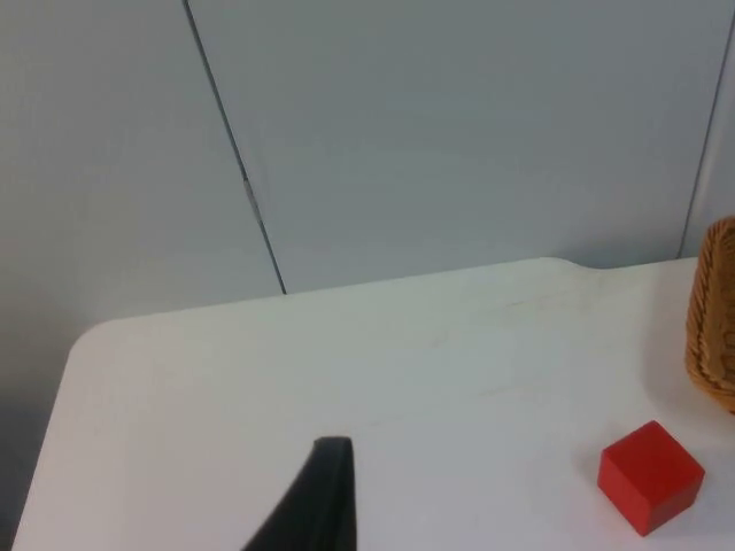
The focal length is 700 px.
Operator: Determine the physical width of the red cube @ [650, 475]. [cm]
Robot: 6.4
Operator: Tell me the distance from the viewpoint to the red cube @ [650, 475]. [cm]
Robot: 47.2
